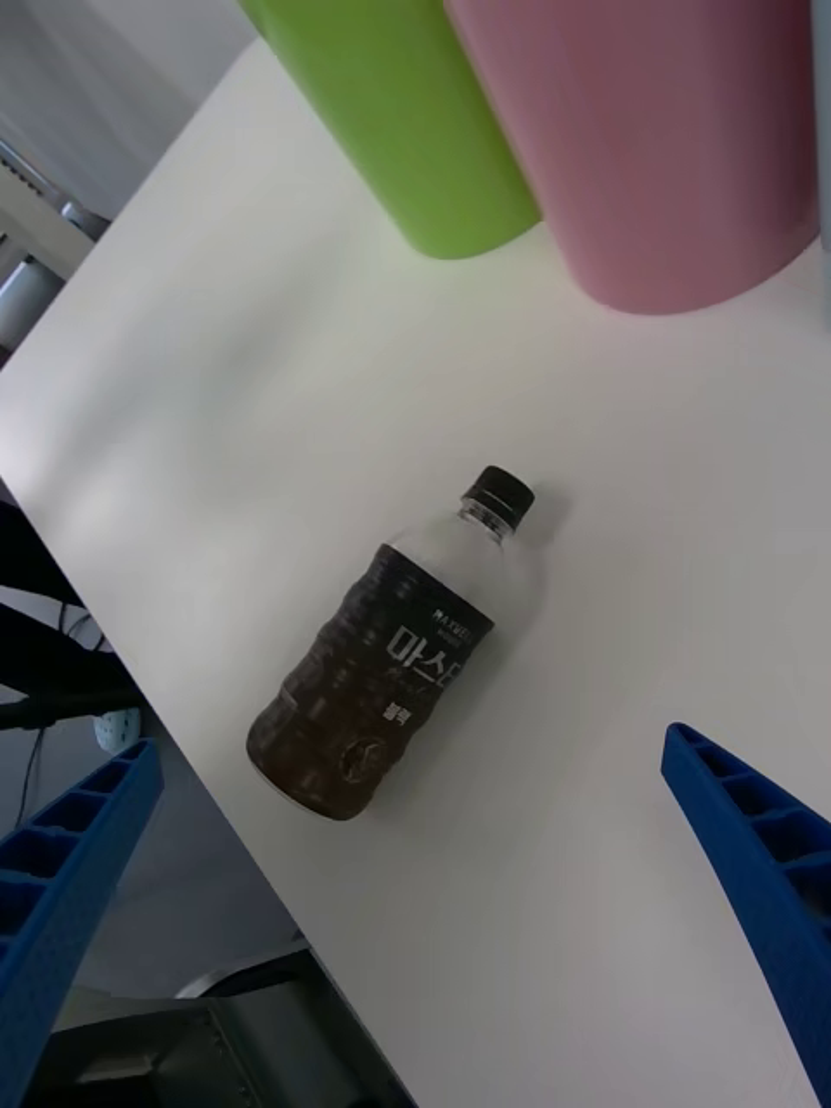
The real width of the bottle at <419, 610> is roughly 64 millimeters.
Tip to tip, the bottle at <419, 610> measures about 182 millimeters.
